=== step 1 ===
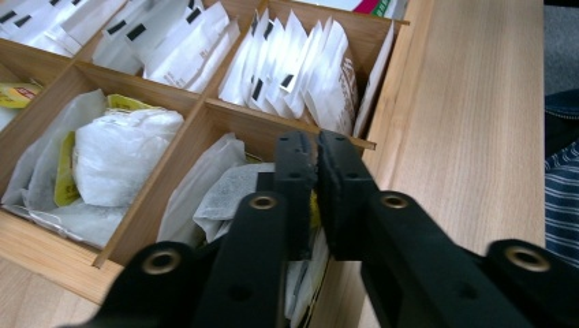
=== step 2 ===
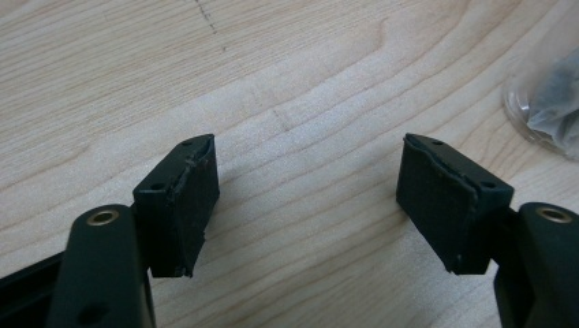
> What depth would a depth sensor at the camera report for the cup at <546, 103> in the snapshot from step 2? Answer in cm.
10.9 cm.
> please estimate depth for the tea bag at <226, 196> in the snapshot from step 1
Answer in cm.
11.3 cm.
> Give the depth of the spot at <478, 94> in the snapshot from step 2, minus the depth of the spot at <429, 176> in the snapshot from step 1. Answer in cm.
-5.9 cm.
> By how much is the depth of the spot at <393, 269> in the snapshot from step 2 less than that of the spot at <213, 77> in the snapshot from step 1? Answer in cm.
2.8 cm.
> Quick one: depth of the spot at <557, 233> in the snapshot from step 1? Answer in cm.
17.2 cm.
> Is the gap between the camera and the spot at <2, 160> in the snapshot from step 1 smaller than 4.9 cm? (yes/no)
No.
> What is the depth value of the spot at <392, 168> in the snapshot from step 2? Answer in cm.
11.0 cm.
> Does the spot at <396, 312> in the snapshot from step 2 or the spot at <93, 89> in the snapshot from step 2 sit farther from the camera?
The spot at <93, 89> in the snapshot from step 2.
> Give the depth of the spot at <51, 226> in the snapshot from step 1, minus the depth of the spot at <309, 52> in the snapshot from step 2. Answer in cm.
-2.6 cm.
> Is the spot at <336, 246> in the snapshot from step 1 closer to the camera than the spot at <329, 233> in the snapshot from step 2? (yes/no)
Yes.
